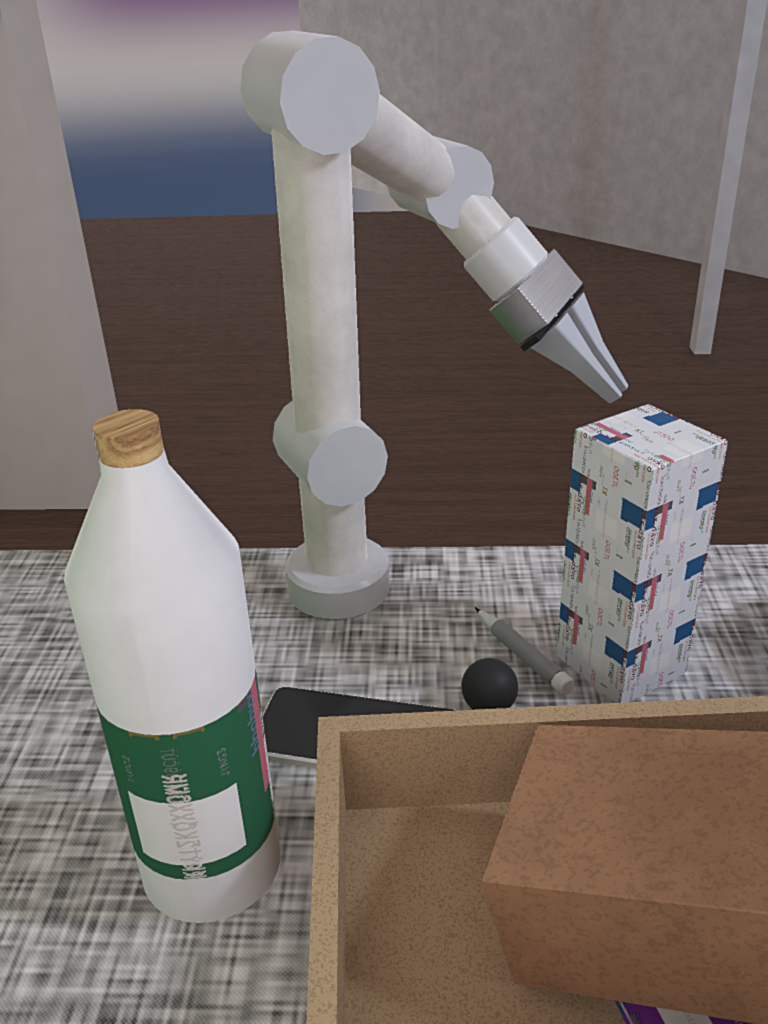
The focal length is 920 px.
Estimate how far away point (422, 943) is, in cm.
53.5
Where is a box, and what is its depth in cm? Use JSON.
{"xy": [636, 548], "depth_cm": 62.8}
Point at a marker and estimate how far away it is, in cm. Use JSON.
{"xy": [528, 653], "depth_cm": 73.6}
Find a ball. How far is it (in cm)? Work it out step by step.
Position in the image: (489, 685)
Endpoints: (461, 684), (517, 682)
Size in the image = √((517 − 461)² + (684 − 682)²) = 56 px
Real size ≈ 4.1 cm
Distance from the camera = focal length × real size ÷ size in the image = 920 × 4.1 ÷ 56 = 67.4 cm
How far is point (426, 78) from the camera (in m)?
4.59
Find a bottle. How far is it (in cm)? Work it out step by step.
Position in the image: (174, 678)
Endpoints: (91, 685), (251, 644)
Size in the image = √((251 − 91)² + (685 − 644)²) = 165 px
Real size ≈ 8.4 cm
Distance from the camera = focal length × real size ÷ size in the image = 920 × 8.4 ÷ 165 = 46.8 cm
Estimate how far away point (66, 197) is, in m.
2.02
